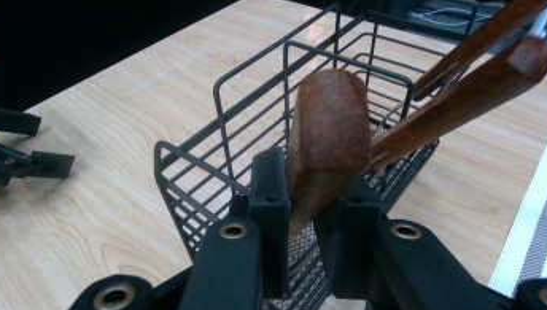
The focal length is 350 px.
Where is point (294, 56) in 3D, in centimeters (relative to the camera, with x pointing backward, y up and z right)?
(-47.7, 13.5, 2.9)

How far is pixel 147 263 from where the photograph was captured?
266 mm

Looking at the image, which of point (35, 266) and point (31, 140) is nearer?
point (35, 266)

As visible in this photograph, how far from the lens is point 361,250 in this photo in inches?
3.08

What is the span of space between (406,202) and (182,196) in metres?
0.208

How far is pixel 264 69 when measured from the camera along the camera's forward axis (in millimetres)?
452

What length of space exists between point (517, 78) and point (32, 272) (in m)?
0.328

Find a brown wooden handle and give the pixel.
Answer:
(329, 134)

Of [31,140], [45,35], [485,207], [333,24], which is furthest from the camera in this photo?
[45,35]

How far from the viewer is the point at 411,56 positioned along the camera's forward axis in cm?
45.9

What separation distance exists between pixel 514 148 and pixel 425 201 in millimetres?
115

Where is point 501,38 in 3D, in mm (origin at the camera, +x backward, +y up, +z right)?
(-156, 52, 101)

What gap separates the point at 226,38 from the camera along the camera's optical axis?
52.0 cm

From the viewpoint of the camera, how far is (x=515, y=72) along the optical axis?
88 millimetres

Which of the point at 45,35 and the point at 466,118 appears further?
the point at 45,35

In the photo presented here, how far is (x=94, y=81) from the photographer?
18.08 inches

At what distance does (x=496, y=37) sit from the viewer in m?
0.156

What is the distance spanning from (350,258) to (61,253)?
0.281 m
